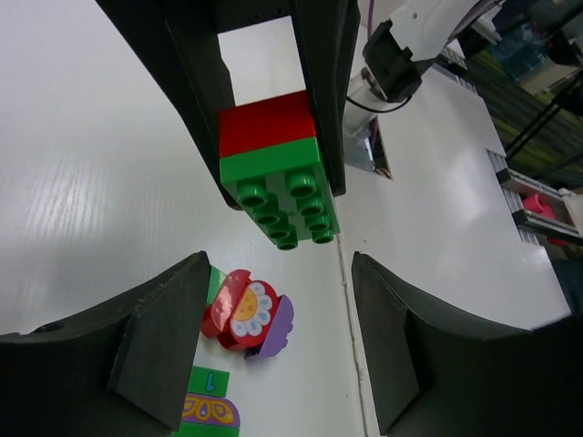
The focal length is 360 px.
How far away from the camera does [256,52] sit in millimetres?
533

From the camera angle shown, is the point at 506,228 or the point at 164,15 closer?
the point at 164,15

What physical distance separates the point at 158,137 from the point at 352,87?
29.2 centimetres

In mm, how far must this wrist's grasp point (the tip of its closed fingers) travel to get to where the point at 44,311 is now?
220

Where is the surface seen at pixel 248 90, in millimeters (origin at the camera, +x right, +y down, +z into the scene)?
(-64, -176, 488)

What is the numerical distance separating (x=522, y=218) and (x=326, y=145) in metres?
0.81

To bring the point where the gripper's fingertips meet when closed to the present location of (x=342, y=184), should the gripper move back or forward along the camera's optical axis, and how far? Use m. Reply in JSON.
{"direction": "back", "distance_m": 0.022}

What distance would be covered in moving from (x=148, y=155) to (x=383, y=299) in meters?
0.33

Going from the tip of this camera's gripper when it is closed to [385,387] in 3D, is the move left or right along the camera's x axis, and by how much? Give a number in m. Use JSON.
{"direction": "right", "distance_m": 0.032}

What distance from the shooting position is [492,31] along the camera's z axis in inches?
51.40

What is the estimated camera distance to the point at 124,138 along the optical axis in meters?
0.36

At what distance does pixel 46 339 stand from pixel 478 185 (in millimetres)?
818

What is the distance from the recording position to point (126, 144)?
0.36 meters

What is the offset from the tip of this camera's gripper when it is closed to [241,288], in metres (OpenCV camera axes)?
(-0.042, 0.045, 0.177)

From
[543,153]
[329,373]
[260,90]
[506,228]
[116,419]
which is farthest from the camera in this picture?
[543,153]

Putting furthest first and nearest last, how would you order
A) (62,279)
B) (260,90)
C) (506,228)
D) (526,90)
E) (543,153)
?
(526,90) > (543,153) > (506,228) > (260,90) > (62,279)

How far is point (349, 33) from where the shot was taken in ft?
0.45

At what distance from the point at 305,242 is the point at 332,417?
18.8 cm

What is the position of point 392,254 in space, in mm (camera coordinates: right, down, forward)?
(137, 50, 504)

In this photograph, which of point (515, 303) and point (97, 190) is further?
point (515, 303)

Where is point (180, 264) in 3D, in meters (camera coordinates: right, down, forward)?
(-0.042, 0.017, 0.131)

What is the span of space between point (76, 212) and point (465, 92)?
38.20 inches

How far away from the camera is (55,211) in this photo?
0.970 ft

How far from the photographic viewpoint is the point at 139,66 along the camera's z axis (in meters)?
0.41

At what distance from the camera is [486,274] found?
2.035 ft

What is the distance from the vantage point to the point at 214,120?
117mm
